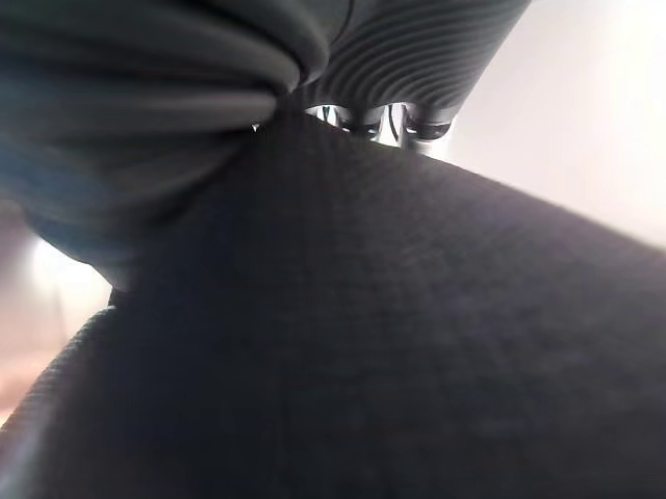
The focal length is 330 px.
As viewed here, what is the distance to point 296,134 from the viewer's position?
0.267ft

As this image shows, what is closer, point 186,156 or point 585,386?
point 585,386

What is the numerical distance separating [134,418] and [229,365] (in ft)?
0.045

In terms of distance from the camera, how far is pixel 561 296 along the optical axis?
0.048 metres

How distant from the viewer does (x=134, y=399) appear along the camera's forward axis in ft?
0.147

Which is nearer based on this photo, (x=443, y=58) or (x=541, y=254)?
(x=541, y=254)

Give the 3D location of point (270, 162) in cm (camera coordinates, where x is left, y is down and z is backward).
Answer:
(1.1, -2.3, -7.3)

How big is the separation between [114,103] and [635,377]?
0.085 m

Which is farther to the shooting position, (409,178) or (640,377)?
(409,178)

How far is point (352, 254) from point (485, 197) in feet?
0.092

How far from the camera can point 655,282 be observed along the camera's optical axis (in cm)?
4.8

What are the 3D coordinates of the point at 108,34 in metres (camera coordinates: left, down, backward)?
(0.029, -0.033, -0.046)

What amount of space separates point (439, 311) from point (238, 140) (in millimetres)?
50

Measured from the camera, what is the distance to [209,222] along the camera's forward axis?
6.3 centimetres

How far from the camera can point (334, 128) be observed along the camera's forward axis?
0.085 metres

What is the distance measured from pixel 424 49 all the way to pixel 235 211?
2.25 inches

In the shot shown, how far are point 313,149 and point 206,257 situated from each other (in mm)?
38

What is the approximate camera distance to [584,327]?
0.045 m

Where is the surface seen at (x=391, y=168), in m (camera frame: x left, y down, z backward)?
(-0.016, -0.021, -0.071)

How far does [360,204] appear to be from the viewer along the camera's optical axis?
0.062 m

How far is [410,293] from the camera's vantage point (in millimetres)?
50
